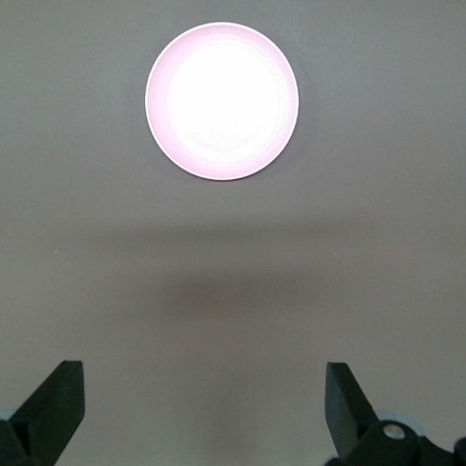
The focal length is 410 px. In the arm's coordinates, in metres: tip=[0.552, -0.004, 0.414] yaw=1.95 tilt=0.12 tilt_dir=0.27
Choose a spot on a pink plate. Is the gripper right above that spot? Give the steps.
Pink plate: pixel (222, 100)
Where the gripper would land: (228, 198)
Error right in the image ≈ -0.005 m
Error up in the image ≈ 0.133 m
Image right, in the arm's axes = (cos(yaw), sin(yaw)) = (cos(1.95), sin(1.95)) = (-0.370, 0.929)
Image up, in the arm's axes = (-sin(yaw), cos(yaw)) = (-0.929, -0.370)
Move = error right * image right + error up * image up = -0.005 * (-0.370, 0.929) + 0.133 * (-0.929, -0.370) = (-0.122, -0.054) m
New position = tip + move = (0.552, -0.004) + (-0.122, -0.054) = (0.430, -0.058) m
Length of the move = sqrt((-0.122)^2 + (-0.054)^2) = 0.133 m
Lined up (within 0.02 m)? 0.133 >= 0.02, so no
